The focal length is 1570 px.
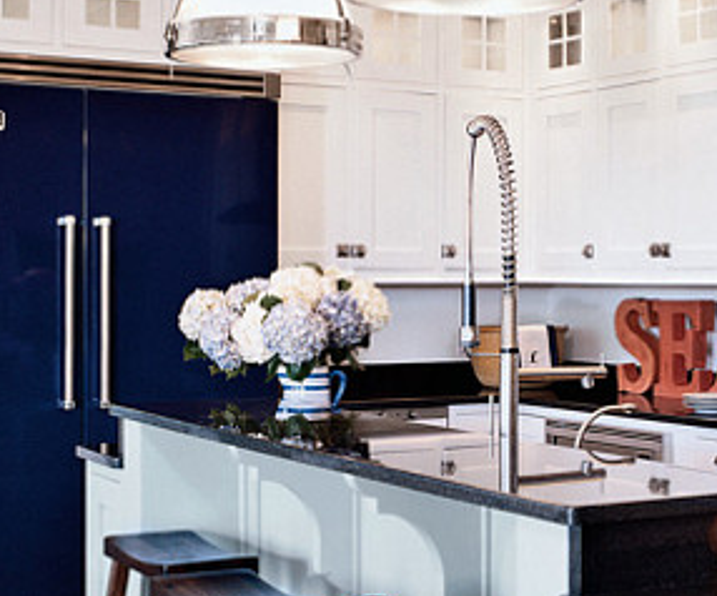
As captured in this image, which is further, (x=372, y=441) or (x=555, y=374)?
(x=555, y=374)

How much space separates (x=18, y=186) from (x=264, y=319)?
174 cm

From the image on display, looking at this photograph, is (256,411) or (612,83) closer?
(256,411)

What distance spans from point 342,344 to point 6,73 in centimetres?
190

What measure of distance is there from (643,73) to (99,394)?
2.27 meters

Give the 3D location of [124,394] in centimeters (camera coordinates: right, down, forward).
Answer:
(-80, 33, 547)

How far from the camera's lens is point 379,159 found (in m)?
6.06

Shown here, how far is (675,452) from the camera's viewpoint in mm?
5231

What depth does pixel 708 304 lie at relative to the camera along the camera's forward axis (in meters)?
5.90

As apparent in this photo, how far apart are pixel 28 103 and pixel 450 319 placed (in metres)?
2.14

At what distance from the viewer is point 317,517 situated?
12.2 feet

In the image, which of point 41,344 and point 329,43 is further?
point 41,344

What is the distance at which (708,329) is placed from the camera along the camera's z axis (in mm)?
5934

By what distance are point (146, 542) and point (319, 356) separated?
618 millimetres

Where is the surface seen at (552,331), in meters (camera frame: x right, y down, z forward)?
(0.83, 0.14, 6.66)

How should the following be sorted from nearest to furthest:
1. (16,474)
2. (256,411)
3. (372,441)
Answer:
(372,441) → (256,411) → (16,474)

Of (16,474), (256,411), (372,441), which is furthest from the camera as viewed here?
(16,474)

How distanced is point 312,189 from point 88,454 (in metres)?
1.85

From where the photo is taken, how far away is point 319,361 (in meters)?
4.01

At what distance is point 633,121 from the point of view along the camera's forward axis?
5.80 metres

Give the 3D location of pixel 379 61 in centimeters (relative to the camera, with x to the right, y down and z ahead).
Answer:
(8, -92, 607)

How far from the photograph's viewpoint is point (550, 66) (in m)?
6.27

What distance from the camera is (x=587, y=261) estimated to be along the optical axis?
606 cm
